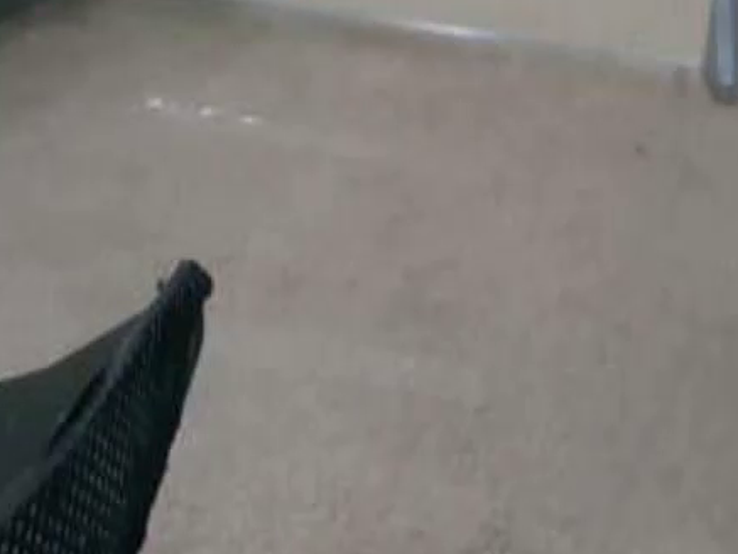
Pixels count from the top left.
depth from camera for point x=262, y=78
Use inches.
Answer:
48.6 inches
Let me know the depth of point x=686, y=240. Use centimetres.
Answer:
89.8 centimetres
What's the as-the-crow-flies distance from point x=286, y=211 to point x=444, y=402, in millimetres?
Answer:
323 millimetres
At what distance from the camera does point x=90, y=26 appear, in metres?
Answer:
1.392 metres
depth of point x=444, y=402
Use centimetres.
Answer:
68.4 centimetres
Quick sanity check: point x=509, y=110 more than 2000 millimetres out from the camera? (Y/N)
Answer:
N
